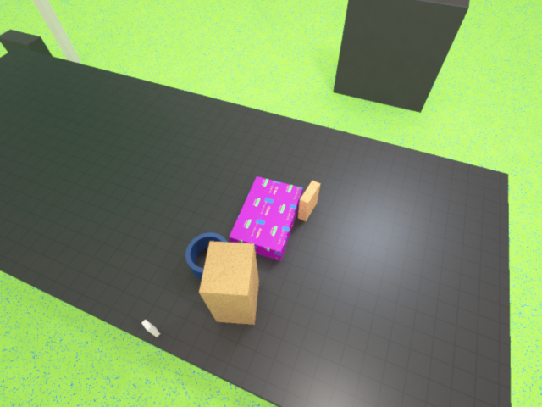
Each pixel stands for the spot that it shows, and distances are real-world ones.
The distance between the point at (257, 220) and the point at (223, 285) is 246 millimetres.
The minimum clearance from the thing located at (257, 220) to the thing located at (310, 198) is 7 millimetres.
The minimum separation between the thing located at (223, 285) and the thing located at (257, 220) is 61 millimetres.
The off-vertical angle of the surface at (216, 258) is 90 degrees.
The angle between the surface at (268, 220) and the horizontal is 0 degrees.
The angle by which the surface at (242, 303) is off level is 90 degrees.
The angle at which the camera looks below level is 55 degrees.
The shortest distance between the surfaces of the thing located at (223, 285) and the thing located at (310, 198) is 189 millimetres.
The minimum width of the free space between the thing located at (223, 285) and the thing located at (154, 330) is 114 millimetres.
